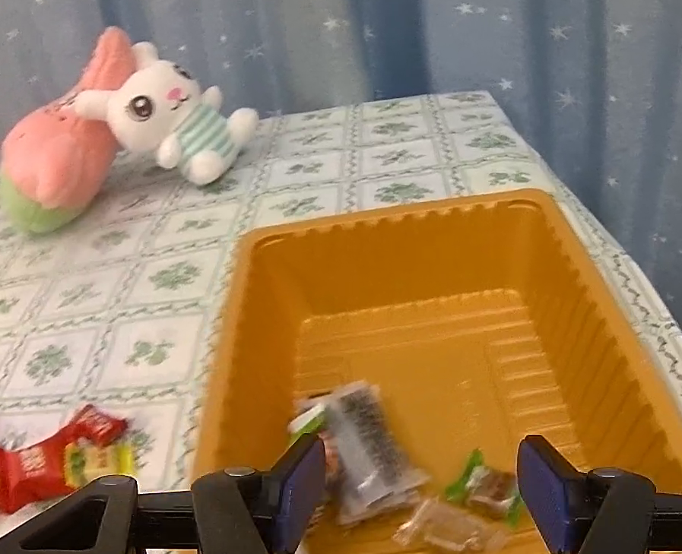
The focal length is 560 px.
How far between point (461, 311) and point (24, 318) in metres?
0.396

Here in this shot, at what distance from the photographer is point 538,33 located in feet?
2.358

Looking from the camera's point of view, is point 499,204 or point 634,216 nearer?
point 499,204

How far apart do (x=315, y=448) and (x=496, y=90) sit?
75.8 centimetres

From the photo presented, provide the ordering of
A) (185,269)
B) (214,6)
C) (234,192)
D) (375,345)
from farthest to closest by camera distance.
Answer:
1. (214,6)
2. (234,192)
3. (185,269)
4. (375,345)

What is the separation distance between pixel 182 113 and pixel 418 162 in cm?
26.2

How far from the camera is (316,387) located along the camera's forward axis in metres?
0.352

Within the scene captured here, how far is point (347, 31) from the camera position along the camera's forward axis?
27.81 inches

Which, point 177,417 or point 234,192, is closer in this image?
point 177,417

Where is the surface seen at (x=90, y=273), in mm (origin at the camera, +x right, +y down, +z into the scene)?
(-244, -6, 517)

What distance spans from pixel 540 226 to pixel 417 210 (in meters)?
0.083

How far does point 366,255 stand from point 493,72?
1.657 ft

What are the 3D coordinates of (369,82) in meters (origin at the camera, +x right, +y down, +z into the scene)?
(0.034, -0.271, 0.761)

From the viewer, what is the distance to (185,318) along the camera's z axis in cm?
43.2

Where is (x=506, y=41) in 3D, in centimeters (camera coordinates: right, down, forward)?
(22.2, -33.4, 72.6)

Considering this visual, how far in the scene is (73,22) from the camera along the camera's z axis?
866 mm

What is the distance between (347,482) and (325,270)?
0.165 m

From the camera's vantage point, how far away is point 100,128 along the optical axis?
1.951ft

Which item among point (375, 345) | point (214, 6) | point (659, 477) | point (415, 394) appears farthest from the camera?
point (214, 6)

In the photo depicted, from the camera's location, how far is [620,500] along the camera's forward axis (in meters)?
0.080

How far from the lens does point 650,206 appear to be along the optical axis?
811mm

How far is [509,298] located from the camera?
0.386 m

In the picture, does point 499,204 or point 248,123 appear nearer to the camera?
point 499,204
